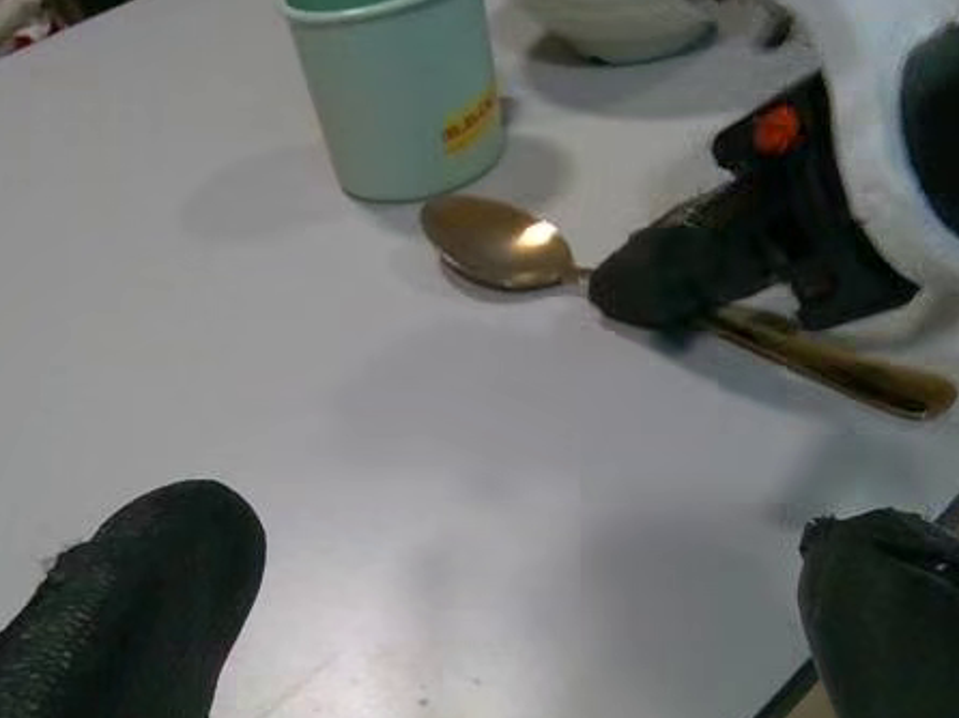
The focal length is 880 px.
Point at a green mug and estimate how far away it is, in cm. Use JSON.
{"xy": [388, 26], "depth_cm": 31.9}
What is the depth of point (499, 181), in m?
0.371
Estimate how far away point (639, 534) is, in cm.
24.0
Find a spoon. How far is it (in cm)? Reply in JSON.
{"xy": [489, 241], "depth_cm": 33.3}
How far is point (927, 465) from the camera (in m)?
0.235
